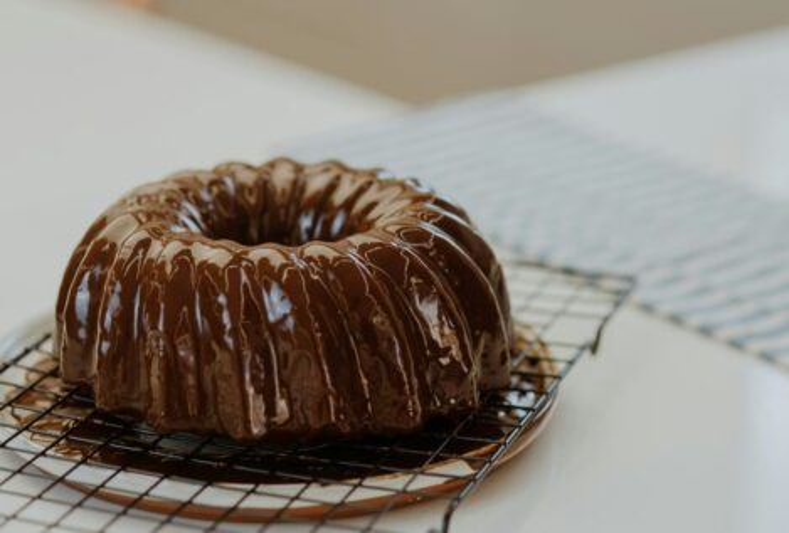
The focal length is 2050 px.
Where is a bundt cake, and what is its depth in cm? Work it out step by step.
Location: (283, 303)
Edges: (58, 300), (508, 310)
Apparent size = √((508 − 58)² + (310 − 300)²) = 450 px
True size ≈ 23.5 cm
Distance = focal length × true size ÷ apparent size = 2050 × 23.5 ÷ 450 = 107.1 cm
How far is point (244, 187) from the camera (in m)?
1.20
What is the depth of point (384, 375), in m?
1.06
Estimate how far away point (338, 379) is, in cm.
105.3
